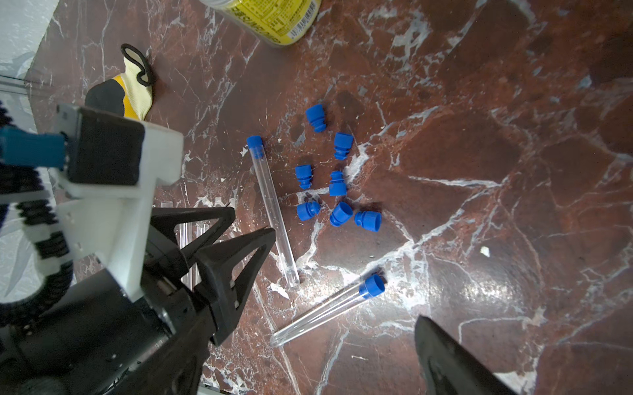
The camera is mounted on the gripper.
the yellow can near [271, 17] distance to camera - 0.18 m.
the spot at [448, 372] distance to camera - 0.07 m.
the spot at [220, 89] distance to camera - 0.26 m.
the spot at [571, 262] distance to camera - 0.14 m.
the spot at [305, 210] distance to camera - 0.21 m.
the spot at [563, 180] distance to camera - 0.14 m.
